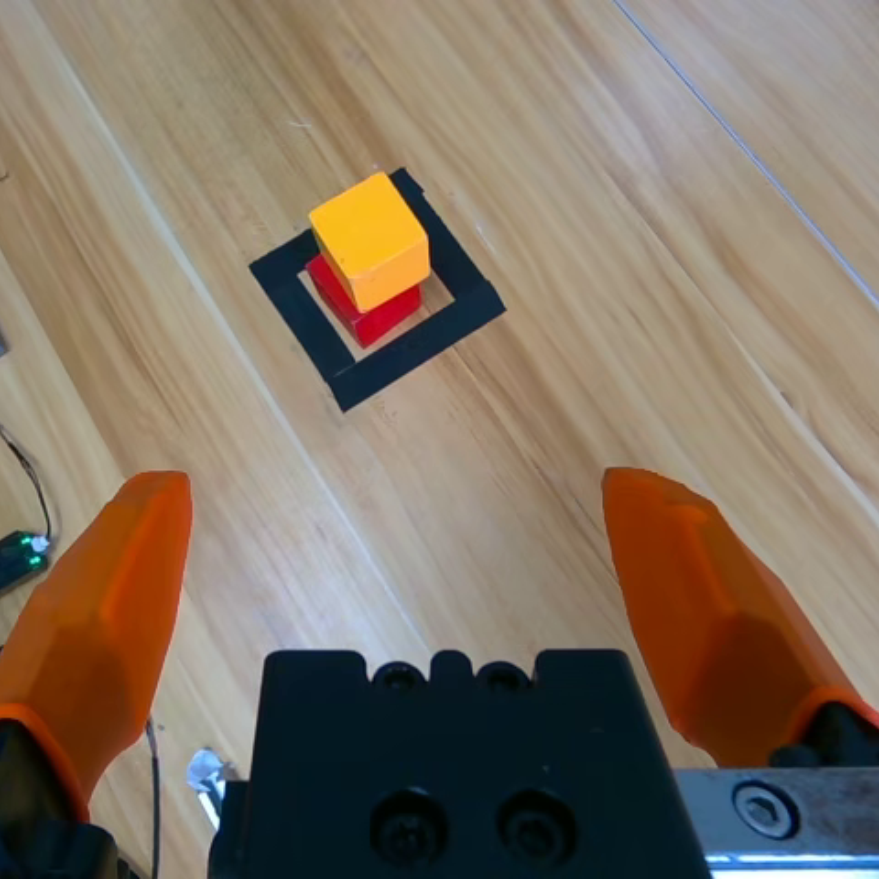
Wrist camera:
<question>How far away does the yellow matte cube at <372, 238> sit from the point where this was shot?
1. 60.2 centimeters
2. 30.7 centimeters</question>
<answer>2</answer>
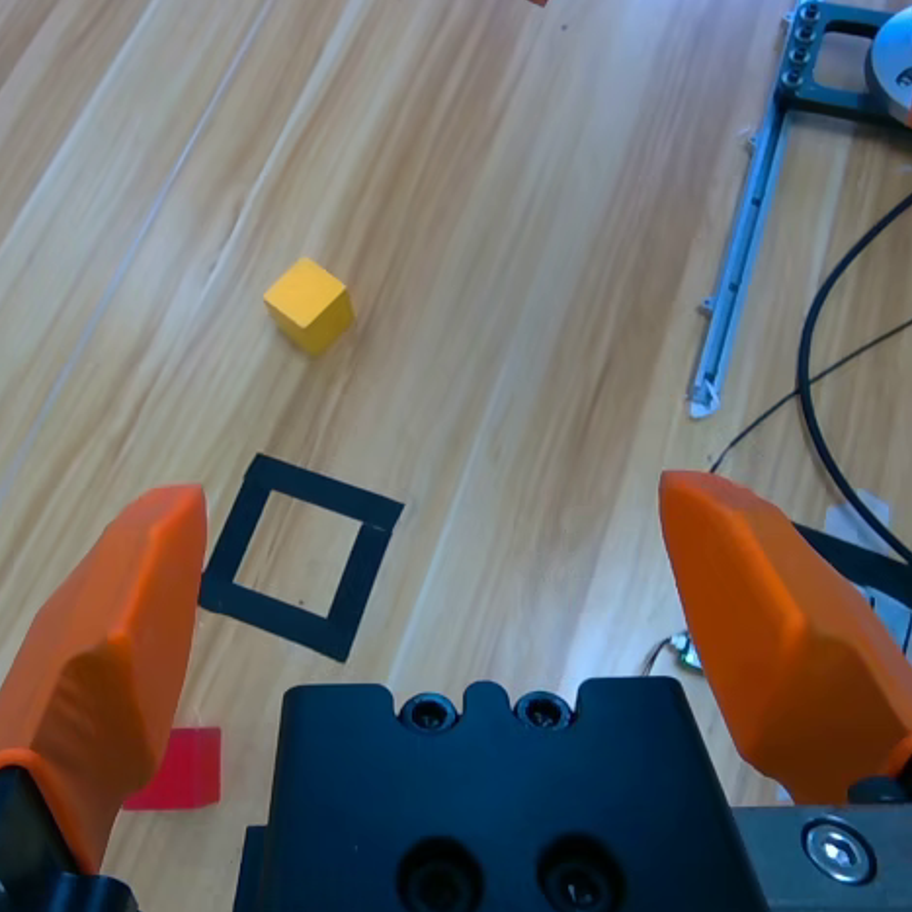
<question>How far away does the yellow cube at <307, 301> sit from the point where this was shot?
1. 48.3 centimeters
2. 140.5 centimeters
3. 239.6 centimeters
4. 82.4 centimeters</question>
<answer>1</answer>
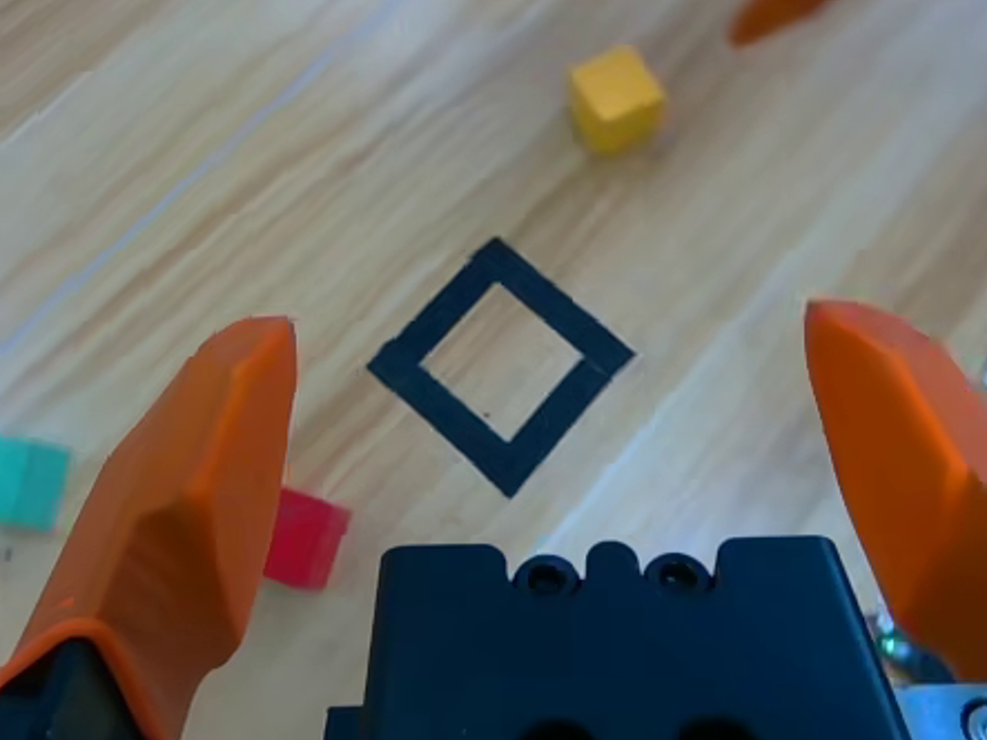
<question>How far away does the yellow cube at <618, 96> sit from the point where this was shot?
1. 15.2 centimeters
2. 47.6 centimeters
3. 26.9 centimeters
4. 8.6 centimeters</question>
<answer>2</answer>
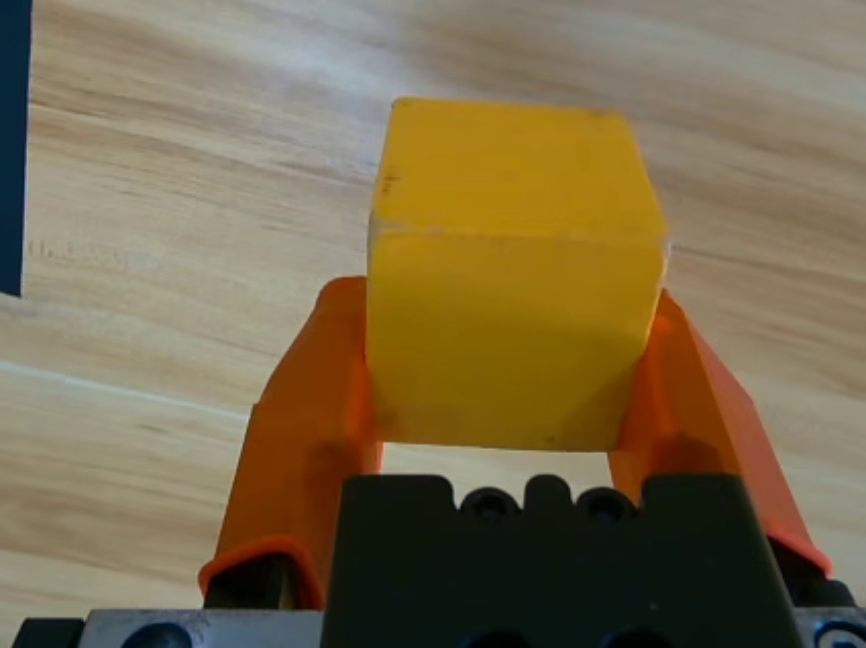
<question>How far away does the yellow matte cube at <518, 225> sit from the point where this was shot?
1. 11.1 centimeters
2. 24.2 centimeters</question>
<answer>1</answer>
